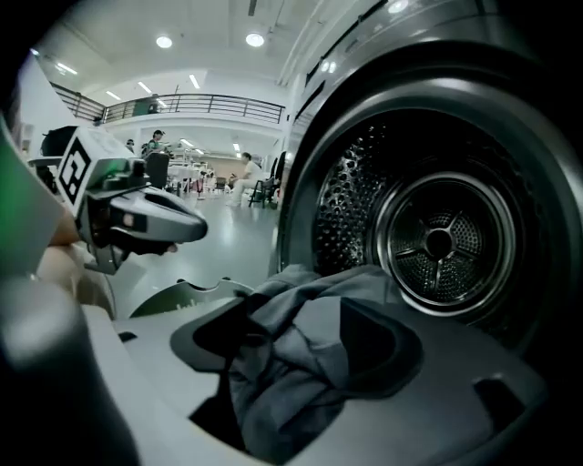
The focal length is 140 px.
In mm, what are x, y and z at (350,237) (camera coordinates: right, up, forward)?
(244, -28, 538)

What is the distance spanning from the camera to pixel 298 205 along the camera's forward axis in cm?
31.0

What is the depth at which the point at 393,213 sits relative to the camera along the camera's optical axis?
49.5cm

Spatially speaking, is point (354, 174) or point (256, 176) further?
point (256, 176)

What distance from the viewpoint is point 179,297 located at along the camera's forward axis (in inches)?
11.00

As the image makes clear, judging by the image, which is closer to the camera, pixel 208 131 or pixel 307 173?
pixel 307 173

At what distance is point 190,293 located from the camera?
0.998 ft

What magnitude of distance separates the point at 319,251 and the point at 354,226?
200 mm

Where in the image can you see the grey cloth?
(301, 363)

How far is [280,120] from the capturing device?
426.2 centimetres

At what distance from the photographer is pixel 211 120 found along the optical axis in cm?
356.8

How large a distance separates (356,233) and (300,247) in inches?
12.97

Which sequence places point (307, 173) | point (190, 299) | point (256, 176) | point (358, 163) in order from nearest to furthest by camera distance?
point (307, 173) → point (190, 299) → point (358, 163) → point (256, 176)

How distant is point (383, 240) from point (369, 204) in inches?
6.74

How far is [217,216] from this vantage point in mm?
2092

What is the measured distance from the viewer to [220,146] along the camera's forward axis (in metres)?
4.351

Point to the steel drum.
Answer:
[437,242]

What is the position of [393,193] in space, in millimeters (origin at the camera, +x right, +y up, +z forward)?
(409, 147, 459)

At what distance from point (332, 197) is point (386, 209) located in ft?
0.860
